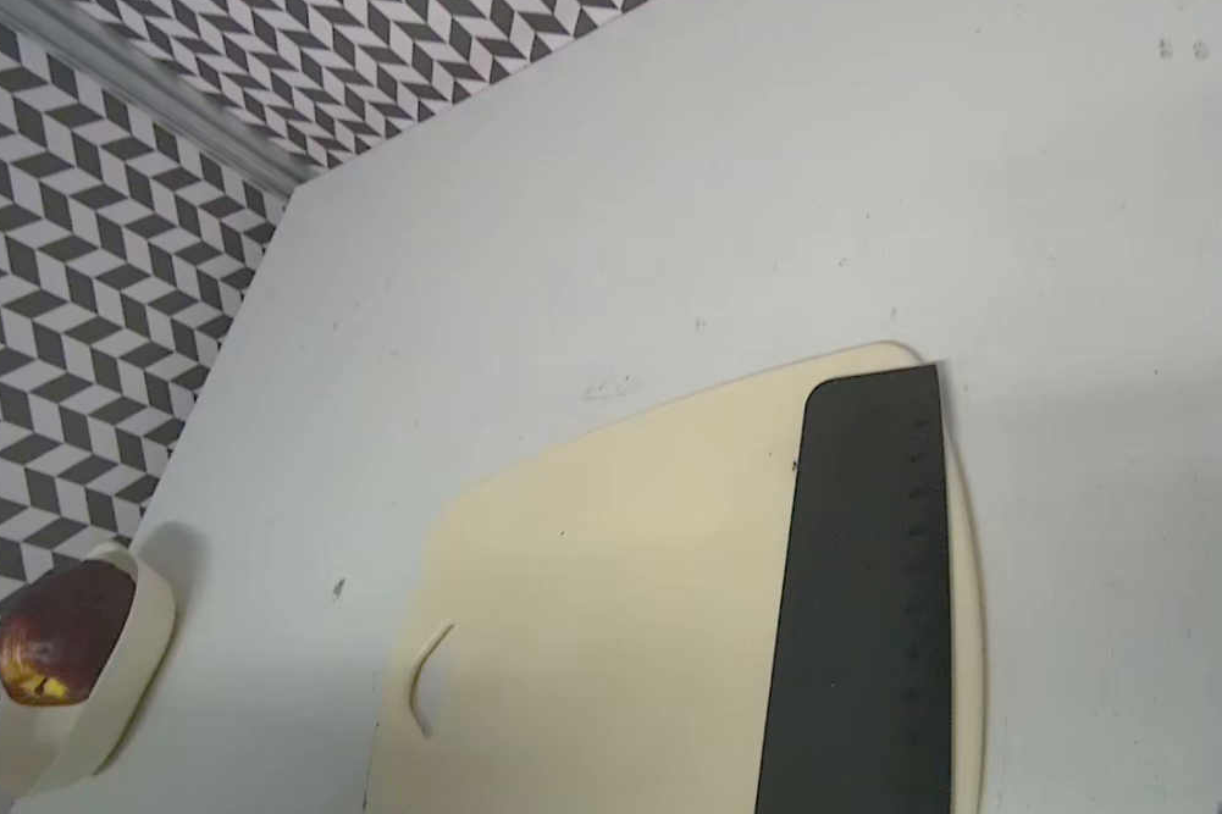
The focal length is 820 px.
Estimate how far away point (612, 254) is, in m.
0.437
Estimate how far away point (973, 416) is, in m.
0.275
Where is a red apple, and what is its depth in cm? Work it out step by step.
Location: (55, 632)
Edge pixels: (6, 605), (108, 654)
Size in the image = sqrt((108 - 6)^2 + (654 - 605)^2) = 113 px
True size ≈ 7.3 cm
Depth = focal length * true size / size in the image = 820 * 7.3 / 113 = 53.0 cm
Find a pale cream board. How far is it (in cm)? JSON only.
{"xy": [601, 586], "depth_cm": 33.0}
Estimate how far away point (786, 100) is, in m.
0.412
